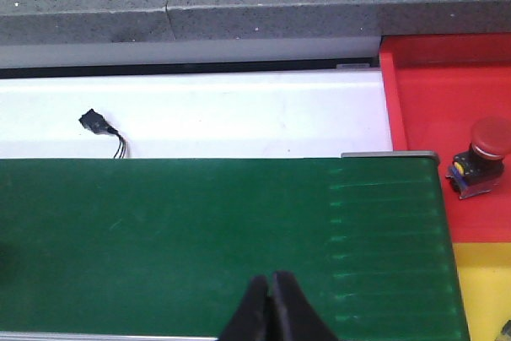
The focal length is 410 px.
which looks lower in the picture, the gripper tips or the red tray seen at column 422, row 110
the gripper tips
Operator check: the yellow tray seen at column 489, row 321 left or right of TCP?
right
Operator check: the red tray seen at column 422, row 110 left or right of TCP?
right
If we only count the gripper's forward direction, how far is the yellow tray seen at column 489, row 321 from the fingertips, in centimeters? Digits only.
16.9
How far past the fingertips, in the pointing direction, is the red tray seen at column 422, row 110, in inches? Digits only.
13.4
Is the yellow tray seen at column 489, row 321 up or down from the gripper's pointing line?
down
